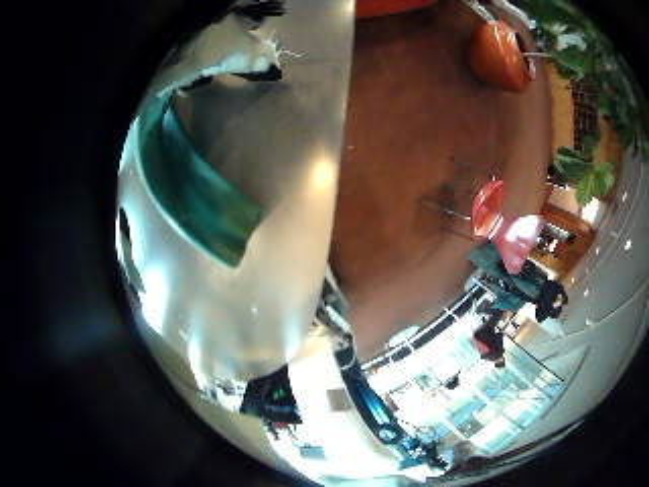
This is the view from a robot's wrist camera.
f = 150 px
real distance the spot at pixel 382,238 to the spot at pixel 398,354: 2.93 m
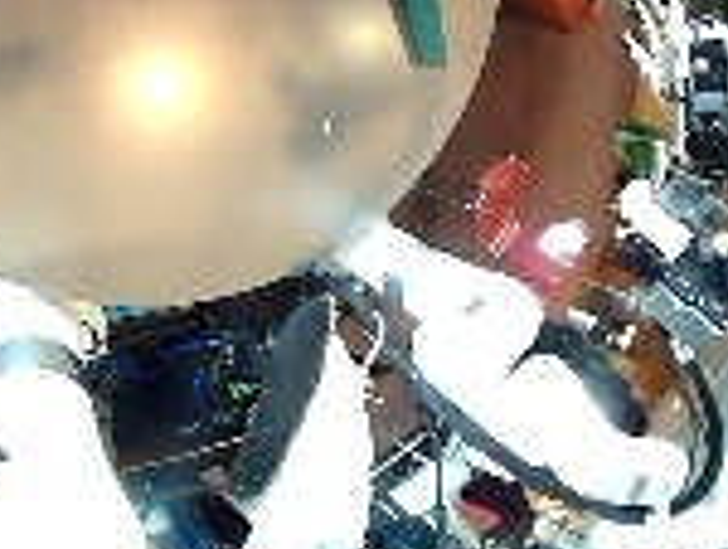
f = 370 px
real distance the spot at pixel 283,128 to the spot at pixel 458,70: 0.32 m
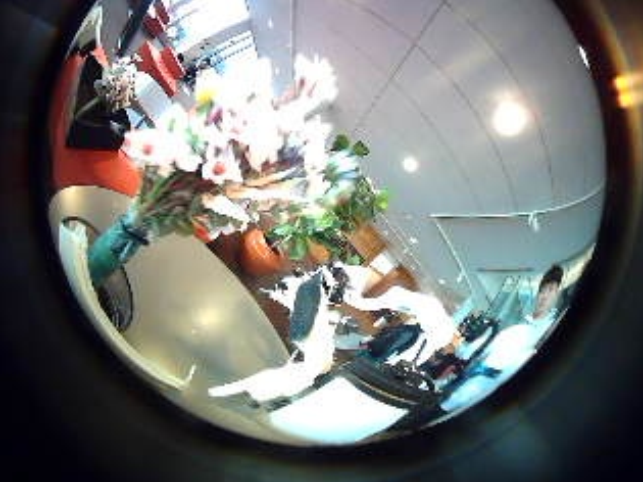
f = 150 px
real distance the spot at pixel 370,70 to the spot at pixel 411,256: 5.68 m
